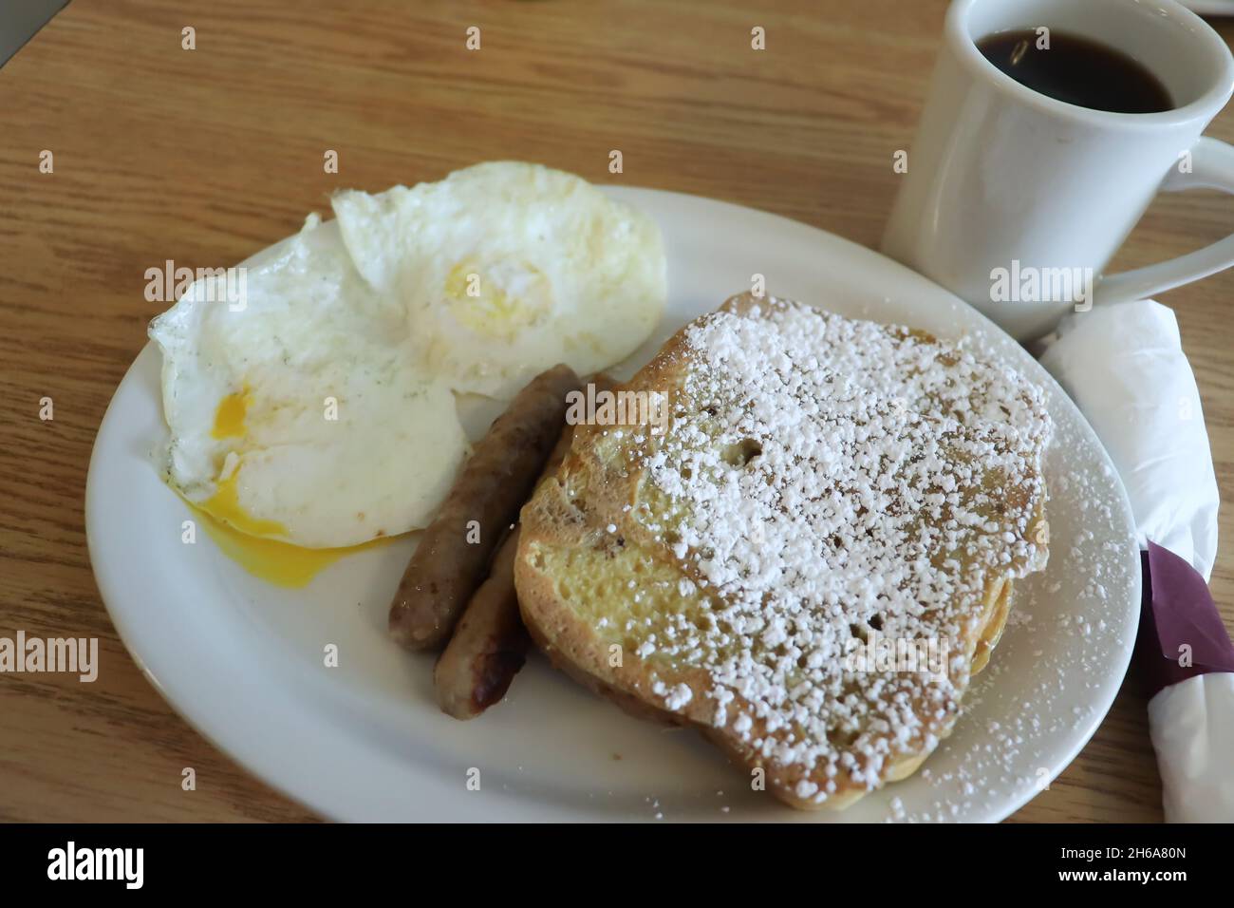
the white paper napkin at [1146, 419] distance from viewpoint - 334mm
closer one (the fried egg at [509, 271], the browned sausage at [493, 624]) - the browned sausage
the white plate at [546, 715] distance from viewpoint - 293mm
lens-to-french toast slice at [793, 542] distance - 298mm
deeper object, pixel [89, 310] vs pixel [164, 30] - pixel [164, 30]
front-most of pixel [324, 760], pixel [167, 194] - pixel [324, 760]
